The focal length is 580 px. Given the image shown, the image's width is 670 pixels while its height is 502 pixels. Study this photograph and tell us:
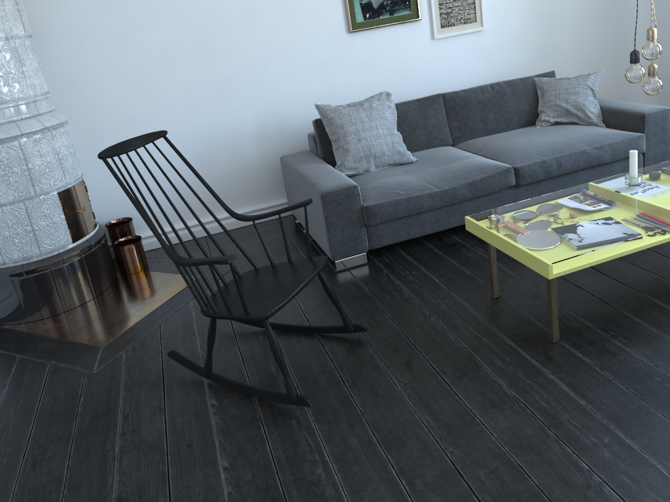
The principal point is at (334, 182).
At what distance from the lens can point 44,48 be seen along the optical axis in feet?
11.6

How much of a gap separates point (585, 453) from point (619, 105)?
109 inches

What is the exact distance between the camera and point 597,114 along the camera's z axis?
13.0ft

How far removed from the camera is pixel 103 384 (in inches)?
99.2

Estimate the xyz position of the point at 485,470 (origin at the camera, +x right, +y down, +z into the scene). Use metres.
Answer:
(0.46, 0.88, 1.76)

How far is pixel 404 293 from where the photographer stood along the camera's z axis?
288 cm

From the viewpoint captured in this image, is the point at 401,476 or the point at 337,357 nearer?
the point at 401,476

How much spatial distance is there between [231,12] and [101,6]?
0.80 meters

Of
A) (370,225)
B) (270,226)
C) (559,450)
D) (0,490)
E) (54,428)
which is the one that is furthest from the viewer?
(270,226)

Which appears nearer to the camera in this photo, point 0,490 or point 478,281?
point 0,490

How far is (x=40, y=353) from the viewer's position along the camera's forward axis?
9.37 feet

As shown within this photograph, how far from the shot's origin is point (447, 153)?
3777mm

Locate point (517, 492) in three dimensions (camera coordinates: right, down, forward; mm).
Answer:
(528, 899, 1669)

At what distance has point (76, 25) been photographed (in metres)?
3.55

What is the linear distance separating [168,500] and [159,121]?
2.53 m

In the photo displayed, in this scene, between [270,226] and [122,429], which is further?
[270,226]

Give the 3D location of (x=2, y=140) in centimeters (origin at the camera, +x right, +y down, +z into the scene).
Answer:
(-171, -22, 297)

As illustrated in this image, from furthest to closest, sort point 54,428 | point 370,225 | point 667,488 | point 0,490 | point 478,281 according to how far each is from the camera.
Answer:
point 370,225, point 478,281, point 54,428, point 0,490, point 667,488

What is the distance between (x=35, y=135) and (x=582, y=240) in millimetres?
9900

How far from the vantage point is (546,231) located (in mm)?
11221

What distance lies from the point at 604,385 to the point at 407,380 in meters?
0.70

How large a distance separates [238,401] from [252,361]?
26 centimetres

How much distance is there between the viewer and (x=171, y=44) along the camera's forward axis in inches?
147
